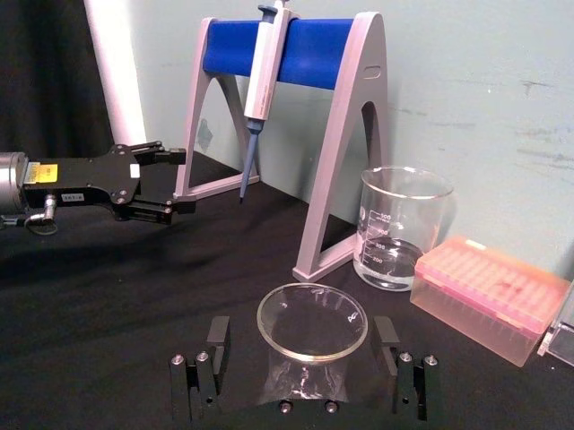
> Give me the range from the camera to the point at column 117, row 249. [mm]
444
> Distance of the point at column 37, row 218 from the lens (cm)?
29.9
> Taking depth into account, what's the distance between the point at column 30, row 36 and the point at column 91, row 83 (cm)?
14.9
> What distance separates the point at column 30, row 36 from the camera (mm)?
790
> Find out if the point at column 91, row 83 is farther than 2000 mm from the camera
No
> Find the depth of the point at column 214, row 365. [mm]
137
